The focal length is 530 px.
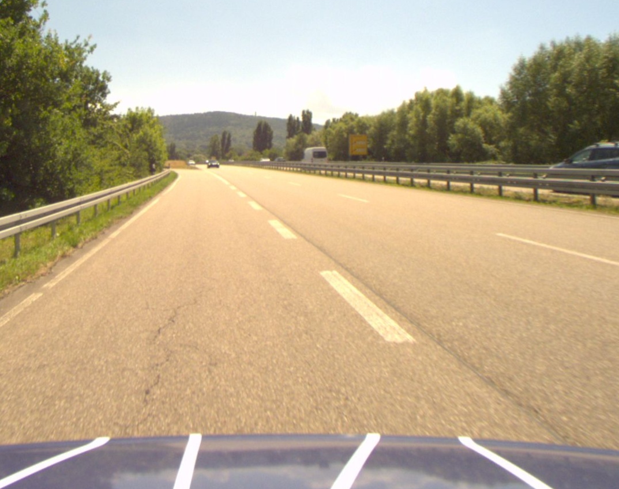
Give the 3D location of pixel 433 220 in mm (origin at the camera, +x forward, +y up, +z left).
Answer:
(14161, 673, -2865)

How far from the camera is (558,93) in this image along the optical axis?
151 feet

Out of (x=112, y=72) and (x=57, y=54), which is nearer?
(x=57, y=54)

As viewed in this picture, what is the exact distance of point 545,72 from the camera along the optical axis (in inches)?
1915

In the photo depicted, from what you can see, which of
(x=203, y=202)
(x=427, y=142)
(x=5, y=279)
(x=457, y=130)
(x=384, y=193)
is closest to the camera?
(x=5, y=279)

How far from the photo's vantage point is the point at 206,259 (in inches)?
339

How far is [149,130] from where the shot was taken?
4589cm

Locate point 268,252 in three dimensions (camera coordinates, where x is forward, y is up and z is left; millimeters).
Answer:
(9460, -130, 823)

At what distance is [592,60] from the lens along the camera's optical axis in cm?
4434

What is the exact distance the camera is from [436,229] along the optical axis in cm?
1252

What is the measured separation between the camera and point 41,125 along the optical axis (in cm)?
1443

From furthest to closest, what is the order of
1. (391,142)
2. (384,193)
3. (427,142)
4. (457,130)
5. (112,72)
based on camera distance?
(391,142)
(427,142)
(457,130)
(112,72)
(384,193)

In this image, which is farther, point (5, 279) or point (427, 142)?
point (427, 142)

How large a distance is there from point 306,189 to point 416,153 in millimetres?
41117

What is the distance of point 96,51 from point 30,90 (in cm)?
238

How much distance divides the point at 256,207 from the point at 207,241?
6917mm

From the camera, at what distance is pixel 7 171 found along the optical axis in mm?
12420

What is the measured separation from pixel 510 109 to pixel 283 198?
36.6m

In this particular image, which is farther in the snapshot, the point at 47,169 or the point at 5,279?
the point at 47,169

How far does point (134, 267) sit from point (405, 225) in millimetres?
7032

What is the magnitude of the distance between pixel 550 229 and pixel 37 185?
1274cm

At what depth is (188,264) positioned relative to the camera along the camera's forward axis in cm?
841

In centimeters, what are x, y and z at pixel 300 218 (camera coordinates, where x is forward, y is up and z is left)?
(1460, 74, 40)
